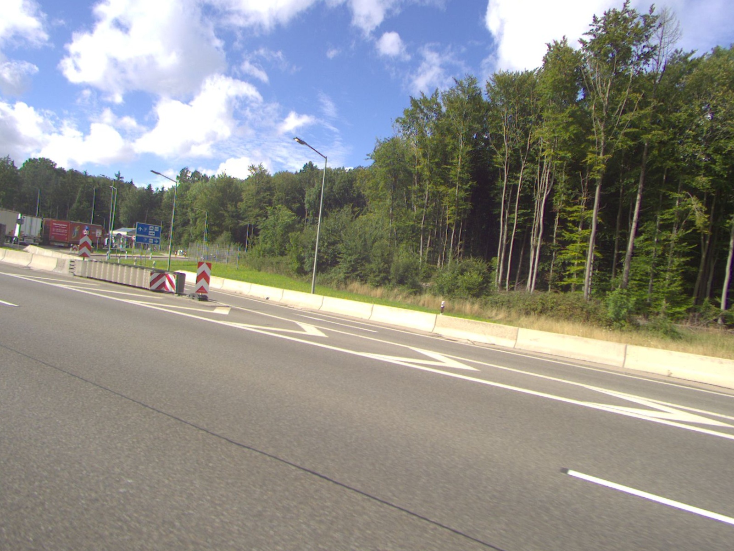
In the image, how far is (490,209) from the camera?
253 feet

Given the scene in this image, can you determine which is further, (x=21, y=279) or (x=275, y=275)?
(x=275, y=275)

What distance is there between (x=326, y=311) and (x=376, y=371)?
1488 cm

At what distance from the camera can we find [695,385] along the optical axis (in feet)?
40.9

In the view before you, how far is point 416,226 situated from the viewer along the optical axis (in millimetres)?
67733

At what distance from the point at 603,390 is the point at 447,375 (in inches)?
139

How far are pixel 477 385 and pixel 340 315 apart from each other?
45.5ft

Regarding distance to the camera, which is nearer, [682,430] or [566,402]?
[682,430]

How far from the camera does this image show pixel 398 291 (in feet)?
125

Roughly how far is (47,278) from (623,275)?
58.2 m

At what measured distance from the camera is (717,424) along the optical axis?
7.49 m

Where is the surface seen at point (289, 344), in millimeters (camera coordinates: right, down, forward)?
(-1737, 1479, 10083)

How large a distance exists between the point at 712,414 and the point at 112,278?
74.6 feet

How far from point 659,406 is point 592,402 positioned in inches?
62.7

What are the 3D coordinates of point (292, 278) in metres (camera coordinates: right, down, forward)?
(-7.74, 0.26, 46.96)

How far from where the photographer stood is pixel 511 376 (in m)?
9.60

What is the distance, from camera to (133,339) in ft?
27.0

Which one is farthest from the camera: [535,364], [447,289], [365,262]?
[365,262]

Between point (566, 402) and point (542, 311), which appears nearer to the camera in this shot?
point (566, 402)

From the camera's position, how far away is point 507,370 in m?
10.5

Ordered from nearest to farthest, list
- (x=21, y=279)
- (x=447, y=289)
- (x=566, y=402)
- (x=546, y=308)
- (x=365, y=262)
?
(x=566, y=402) < (x=21, y=279) < (x=546, y=308) < (x=447, y=289) < (x=365, y=262)

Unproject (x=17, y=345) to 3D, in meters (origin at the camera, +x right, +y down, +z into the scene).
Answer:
(-5.07, 0.99, 6.52)

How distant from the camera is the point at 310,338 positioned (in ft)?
38.4
